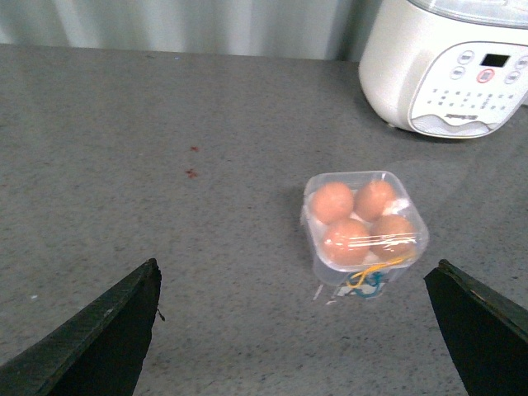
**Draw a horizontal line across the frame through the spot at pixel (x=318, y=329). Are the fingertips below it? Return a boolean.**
False

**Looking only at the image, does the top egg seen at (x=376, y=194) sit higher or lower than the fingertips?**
Higher

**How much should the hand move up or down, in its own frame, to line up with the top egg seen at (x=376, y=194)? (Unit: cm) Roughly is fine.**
Down by 8cm

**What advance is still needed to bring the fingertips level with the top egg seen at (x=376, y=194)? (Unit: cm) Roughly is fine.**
20cm

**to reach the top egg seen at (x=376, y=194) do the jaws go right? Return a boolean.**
True

